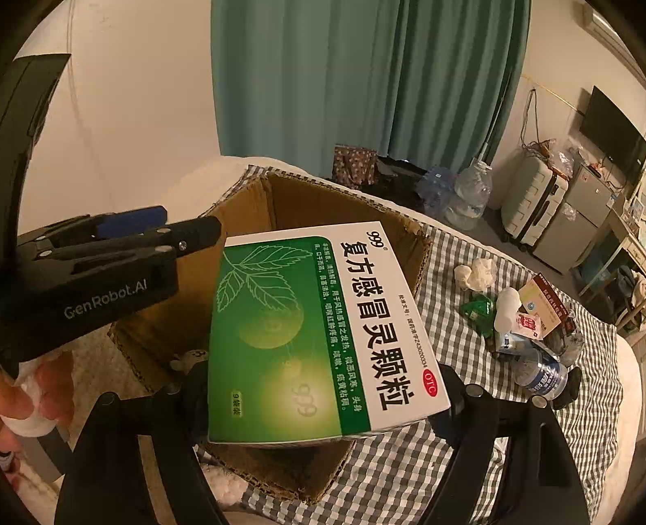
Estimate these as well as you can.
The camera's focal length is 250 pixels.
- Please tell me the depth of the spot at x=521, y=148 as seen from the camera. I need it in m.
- 1.258 m
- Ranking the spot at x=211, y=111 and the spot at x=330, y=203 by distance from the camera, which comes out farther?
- the spot at x=211, y=111
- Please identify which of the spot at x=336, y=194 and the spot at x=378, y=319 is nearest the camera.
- the spot at x=378, y=319
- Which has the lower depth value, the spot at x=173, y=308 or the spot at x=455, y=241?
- the spot at x=173, y=308
